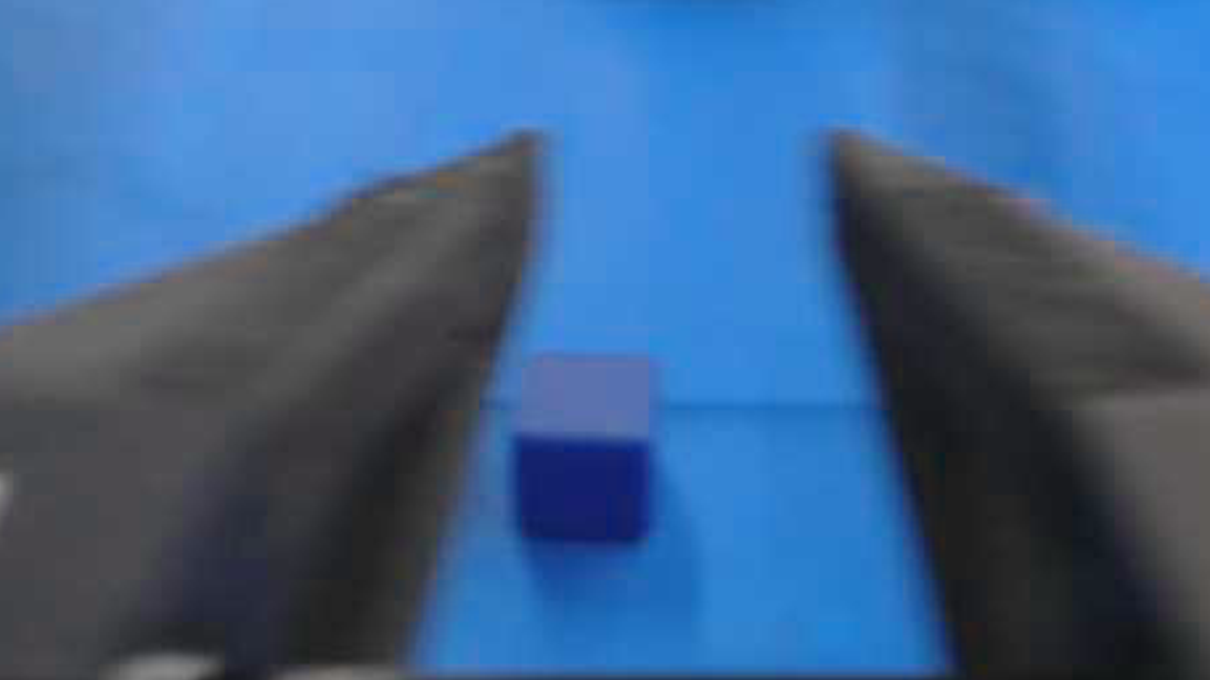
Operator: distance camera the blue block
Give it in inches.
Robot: around 19.3 inches
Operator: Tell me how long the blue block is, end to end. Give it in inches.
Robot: around 2.1 inches
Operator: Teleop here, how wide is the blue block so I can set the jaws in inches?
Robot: around 1.5 inches
